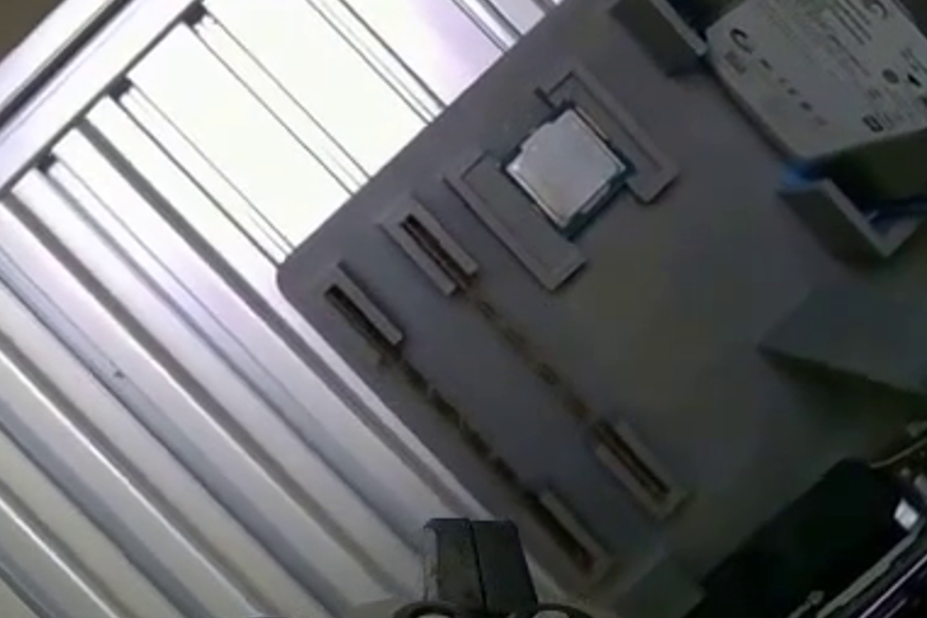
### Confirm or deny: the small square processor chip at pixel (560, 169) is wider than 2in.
No.

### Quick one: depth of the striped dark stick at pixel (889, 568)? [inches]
11.3

